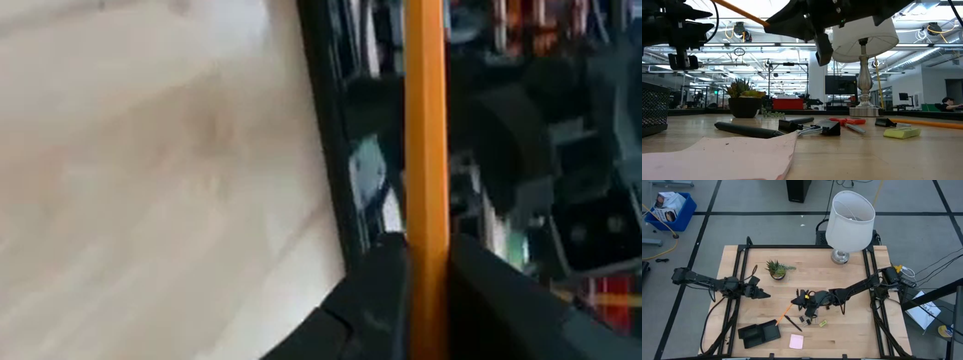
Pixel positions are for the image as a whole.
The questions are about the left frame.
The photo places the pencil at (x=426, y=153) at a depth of 10.2 centimetres.
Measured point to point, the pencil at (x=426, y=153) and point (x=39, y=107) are 19.0 centimetres apart.
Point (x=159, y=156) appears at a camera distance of 30.7 centimetres.
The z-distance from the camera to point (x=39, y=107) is 24.0 centimetres.
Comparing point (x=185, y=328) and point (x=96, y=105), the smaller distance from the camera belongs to point (x=96, y=105).
